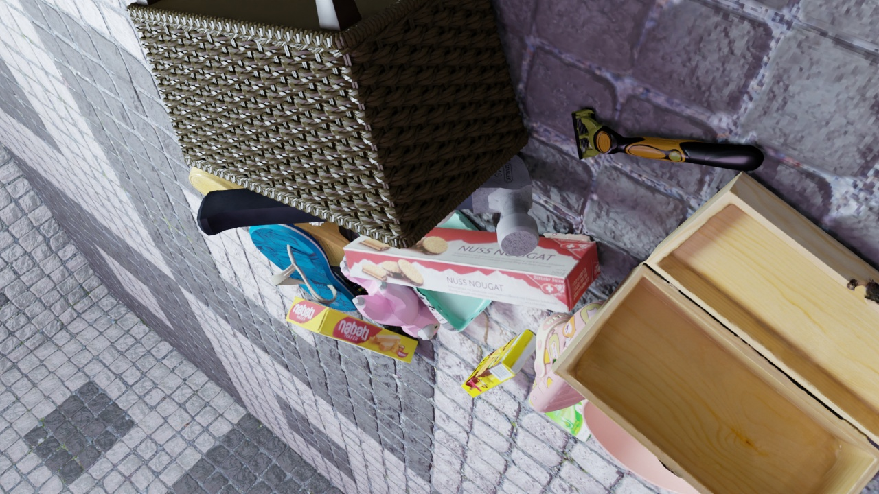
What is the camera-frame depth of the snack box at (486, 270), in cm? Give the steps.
Edge pixels: (346, 260), (599, 273)
Real size parallel to the image plane: about 26.6 cm
Size in the image = sqrt((599 - 346)^2 + (273 - 260)^2) = 253 px
Focal length: about 630 px
Depth = focal length * real size / size in the image = 630 * 26.6 / 253 = 66.2 cm
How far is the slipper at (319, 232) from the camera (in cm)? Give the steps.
Edge pixels: (192, 167), (343, 252)
Real size parallel to the image plane: about 25.2 cm
Size in the image = sqrt((343 - 192)^2 + (252 - 167)^2) = 173 px
Depth = focal length * real size / size in the image = 630 * 25.2 / 173 = 91.8 cm
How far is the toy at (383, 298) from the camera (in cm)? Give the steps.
Edge pixels: (344, 275), (435, 318)
Real size parallel to the image plane: about 13.9 cm
Size in the image = sqrt((435 - 344)^2 + (318 - 275)^2) = 101 px
Depth = focal length * real size / size in the image = 630 * 13.9 / 101 = 86.7 cm
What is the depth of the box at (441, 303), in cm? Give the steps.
Edge pixels: (456, 211), (455, 331)
Real size parallel to the image plane: about 14.5 cm
Size in the image = sqrt((456 - 455)^2 + (331 - 211)^2) = 120 px
Depth = focal length * real size / size in the image = 630 * 14.5 / 120 = 76.1 cm
